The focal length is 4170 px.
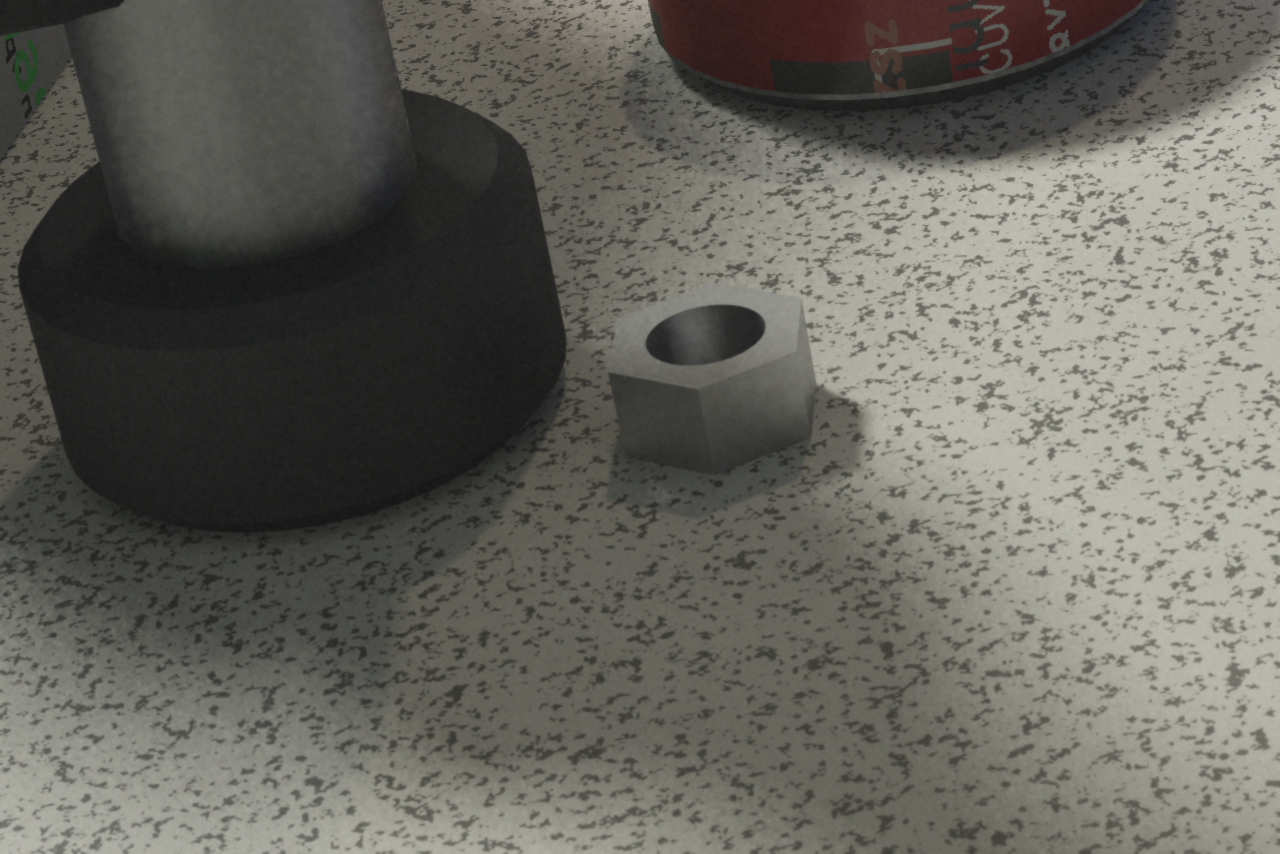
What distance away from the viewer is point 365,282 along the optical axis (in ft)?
1.807

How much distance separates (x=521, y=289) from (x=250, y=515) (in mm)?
48

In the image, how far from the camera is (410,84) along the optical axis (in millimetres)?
685

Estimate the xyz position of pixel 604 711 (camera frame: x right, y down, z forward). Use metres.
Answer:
(-0.004, 0.035, 0.515)

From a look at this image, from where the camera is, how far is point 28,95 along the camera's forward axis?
0.698 meters

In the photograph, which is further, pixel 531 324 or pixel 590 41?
pixel 590 41

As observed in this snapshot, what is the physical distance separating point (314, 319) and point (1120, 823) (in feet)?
0.442

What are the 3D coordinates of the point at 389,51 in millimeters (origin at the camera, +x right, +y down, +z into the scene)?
(-34, -51, 563)

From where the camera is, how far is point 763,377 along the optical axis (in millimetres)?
556

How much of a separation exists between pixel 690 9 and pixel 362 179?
0.107 meters

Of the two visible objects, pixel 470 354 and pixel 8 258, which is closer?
pixel 470 354

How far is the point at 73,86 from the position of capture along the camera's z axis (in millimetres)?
708

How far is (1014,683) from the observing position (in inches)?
19.88

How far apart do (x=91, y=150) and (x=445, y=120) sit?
0.378ft

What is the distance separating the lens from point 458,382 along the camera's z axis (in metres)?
0.561

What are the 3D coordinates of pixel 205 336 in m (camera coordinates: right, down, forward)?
(-0.057, -0.012, 0.549)

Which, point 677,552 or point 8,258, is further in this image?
point 8,258

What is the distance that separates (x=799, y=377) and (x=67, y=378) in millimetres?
99

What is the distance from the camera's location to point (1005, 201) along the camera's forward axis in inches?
24.15

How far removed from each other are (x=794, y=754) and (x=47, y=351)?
131 mm

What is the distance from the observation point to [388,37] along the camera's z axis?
1.866 feet
